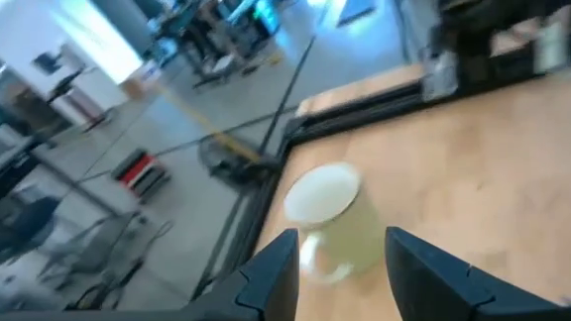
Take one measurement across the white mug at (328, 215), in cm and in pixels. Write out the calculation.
True size ≈ 12.9 cm
Edges: (310, 170), (352, 272)
Size in pixels = √((352 − 310)² + (272 − 170)²) = 110 px
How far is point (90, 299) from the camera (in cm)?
222.4
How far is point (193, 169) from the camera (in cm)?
293.8
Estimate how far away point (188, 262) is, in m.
2.035
